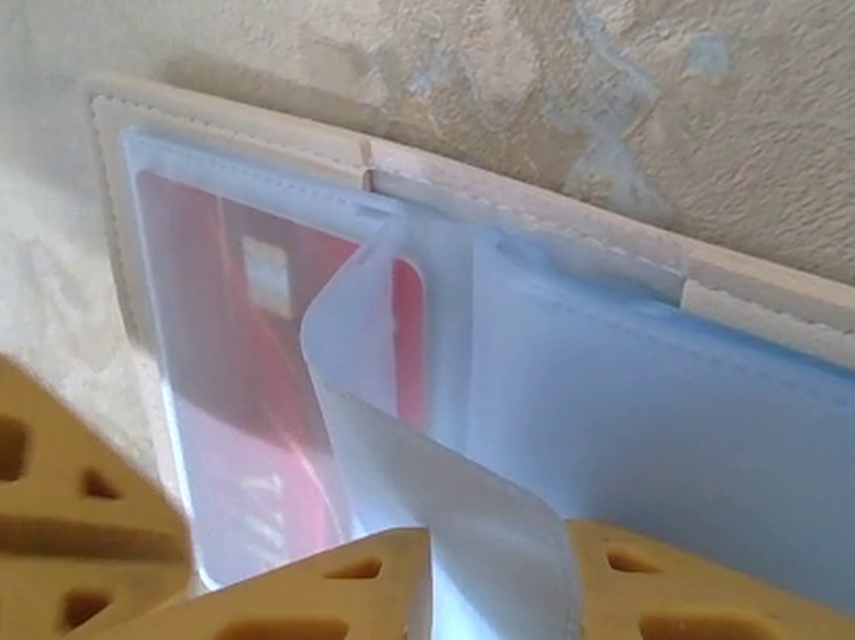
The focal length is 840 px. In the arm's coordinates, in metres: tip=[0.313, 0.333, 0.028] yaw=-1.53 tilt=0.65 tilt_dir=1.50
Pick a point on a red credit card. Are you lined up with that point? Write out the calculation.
Red credit card: at (238, 270)
Where the gripper would land if lowered straight down: (506, 552)
Offset right in the picture: about -0.051 m
Offset up in the picture: about 0.020 m
Picture right, in the arm's axes = (cos(yaw), sin(yaw)) = (cos(-1.53), sin(-1.53)) = (0.041, -0.999)
Picture up, in the arm's axes = (-sin(yaw), cos(yaw)) = (0.999, 0.041)
Move = offset right * picture right + offset up * picture up = -0.051 * (0.041, -0.999) + 0.020 * (0.999, 0.041) = (0.018, 0.052) m
Goal = tip + move = (0.313, 0.333) + (0.018, 0.052) = (0.331, 0.385) m
Length of the move = sqrt(0.018^2 + 0.052^2) = 0.055 m
Lined up (within 0.02 m)? 0.055 >= 0.02, so no
